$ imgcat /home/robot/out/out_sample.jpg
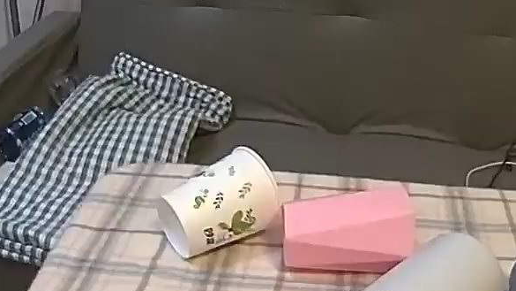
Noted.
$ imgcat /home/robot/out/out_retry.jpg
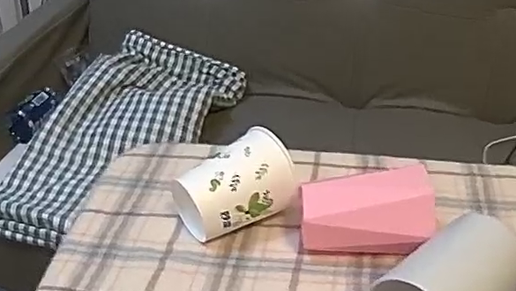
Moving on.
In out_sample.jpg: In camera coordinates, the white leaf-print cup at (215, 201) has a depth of 16.1 inches.
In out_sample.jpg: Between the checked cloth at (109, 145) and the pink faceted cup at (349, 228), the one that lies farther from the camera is the checked cloth.
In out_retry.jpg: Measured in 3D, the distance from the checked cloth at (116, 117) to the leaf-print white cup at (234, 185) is 21.9 inches.
